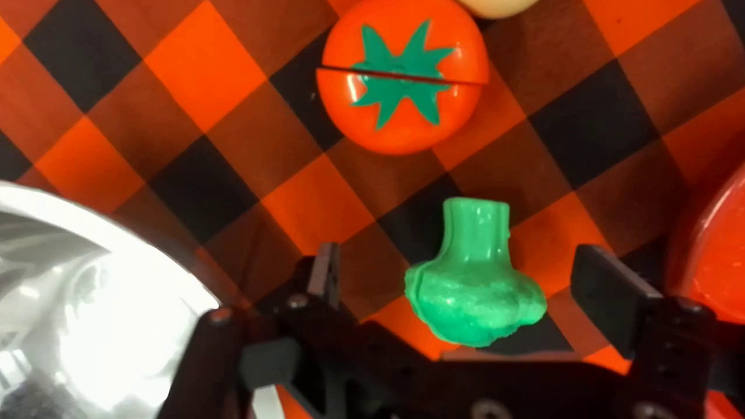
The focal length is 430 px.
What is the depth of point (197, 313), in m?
0.138
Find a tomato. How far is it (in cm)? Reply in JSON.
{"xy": [402, 76], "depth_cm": 13.7}
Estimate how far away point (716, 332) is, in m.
0.113
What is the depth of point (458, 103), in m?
0.145
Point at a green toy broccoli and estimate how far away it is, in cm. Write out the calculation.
Position in the image: (478, 290)
Endpoints: (443, 215), (493, 341)
Size in pixels = √((493 − 443)² + (341 − 215)²) = 136 px
Physical size ≈ 5.3 cm
Distance from the camera = focal length × physical size ÷ size in pixels = 430 × 5.3 ÷ 136 = 16.8 cm
